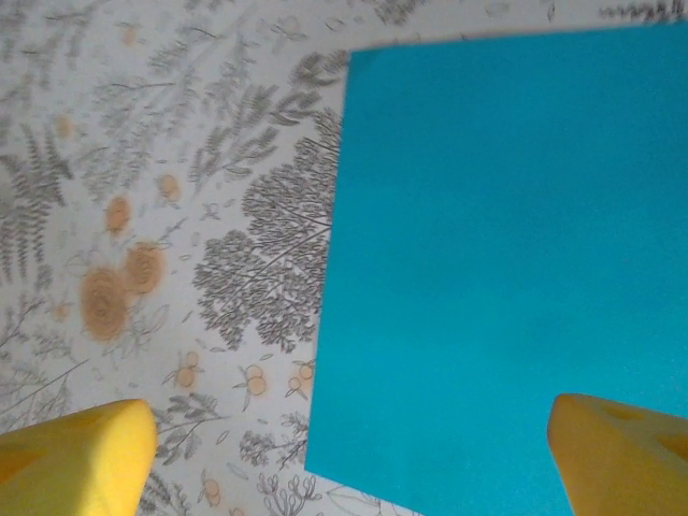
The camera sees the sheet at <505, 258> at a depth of 6.3 inches.
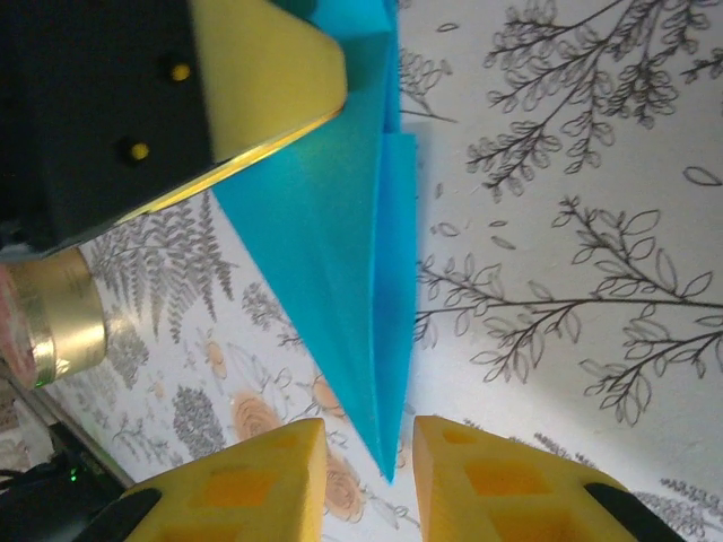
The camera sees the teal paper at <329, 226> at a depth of 5.1 inches.
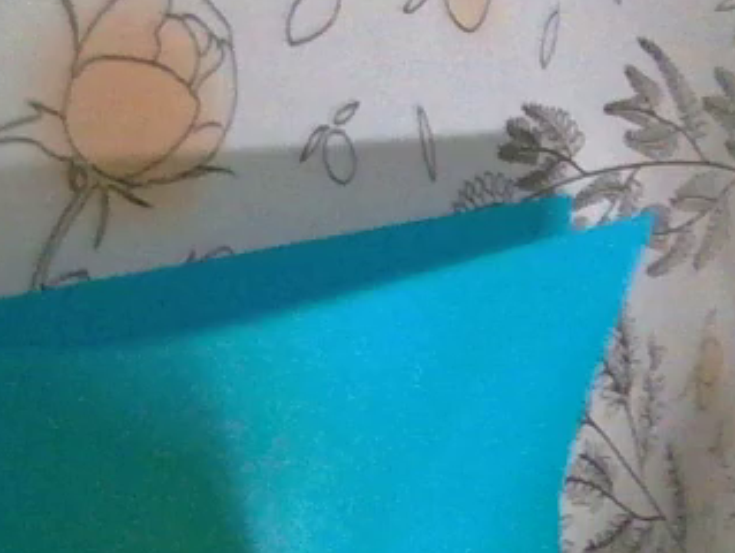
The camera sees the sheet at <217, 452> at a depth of 3.2 inches.
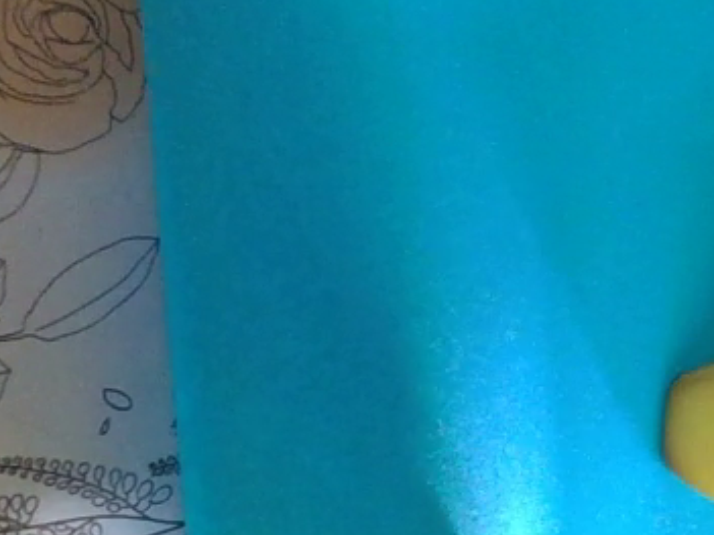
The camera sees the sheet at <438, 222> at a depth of 4.1 inches.
